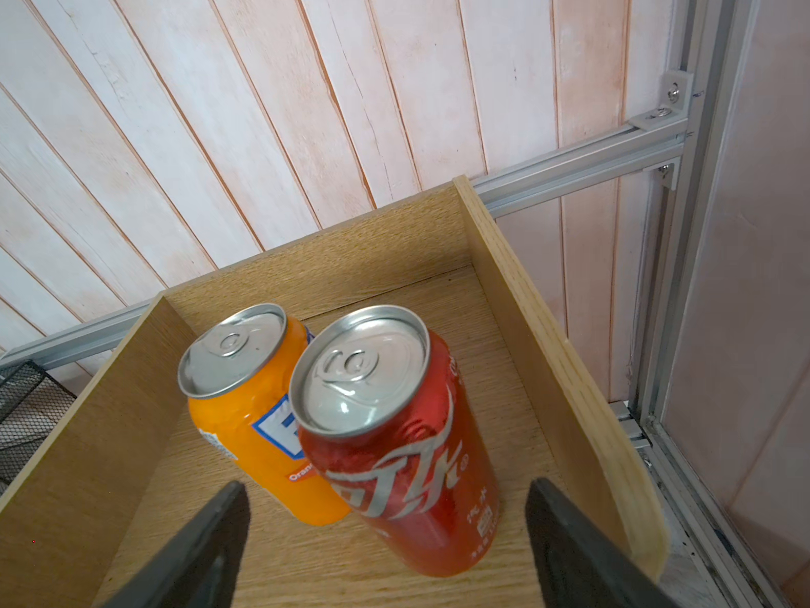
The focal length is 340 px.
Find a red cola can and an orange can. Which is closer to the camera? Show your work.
Red cola can: pixel (396, 442), depth ≈ 10.5 cm
Orange can: pixel (258, 414), depth ≈ 14.5 cm
Depths: 10.5 < 14.5
Closer to the camera: red cola can
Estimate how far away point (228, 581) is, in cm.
8.2
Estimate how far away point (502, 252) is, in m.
0.193
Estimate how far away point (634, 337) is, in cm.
46.5
